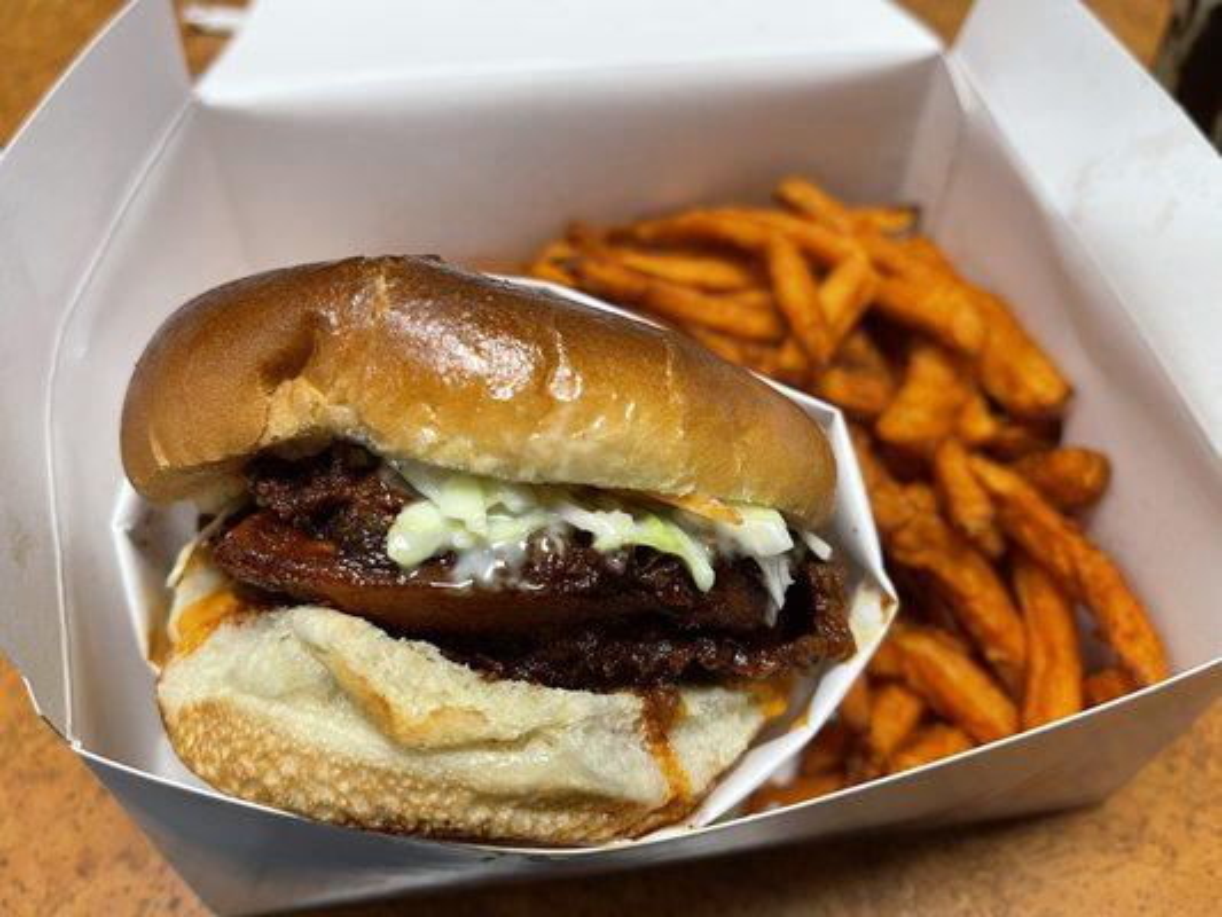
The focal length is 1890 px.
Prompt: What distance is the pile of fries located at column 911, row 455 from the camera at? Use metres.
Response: 0.373 metres.

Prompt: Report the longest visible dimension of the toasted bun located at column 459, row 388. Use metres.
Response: 0.100 metres or so.

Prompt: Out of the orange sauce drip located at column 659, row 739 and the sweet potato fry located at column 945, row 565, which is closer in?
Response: Looks like the orange sauce drip.

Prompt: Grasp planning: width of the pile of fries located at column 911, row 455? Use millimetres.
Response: My estimate is 103 millimetres.

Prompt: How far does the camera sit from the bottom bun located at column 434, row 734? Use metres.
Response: The bottom bun located at column 434, row 734 sits about 0.279 metres away.

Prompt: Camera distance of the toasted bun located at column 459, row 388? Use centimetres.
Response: It's 27.1 centimetres away.

